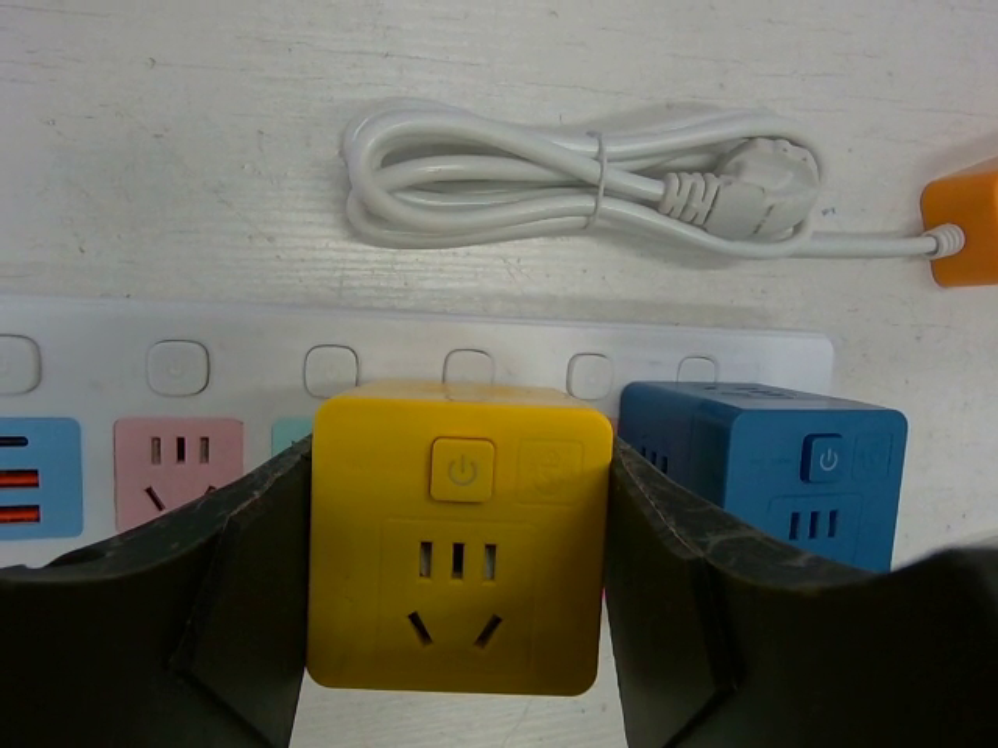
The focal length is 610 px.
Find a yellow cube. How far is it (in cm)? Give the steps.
Pixel: (452, 468)
Endpoints: (312, 533), (602, 542)
Size in pixels = √((602 − 312)² + (542 − 533)²) = 290 px
Physical size ≈ 5.6 cm
Distance = focal length × physical size / size in pixels = 610 × 5.6 / 290 = 11.8 cm
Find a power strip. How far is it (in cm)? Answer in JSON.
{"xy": [234, 335], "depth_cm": 17.5}
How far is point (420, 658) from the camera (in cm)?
11.9
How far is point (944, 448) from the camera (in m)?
0.292
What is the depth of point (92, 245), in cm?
18.8
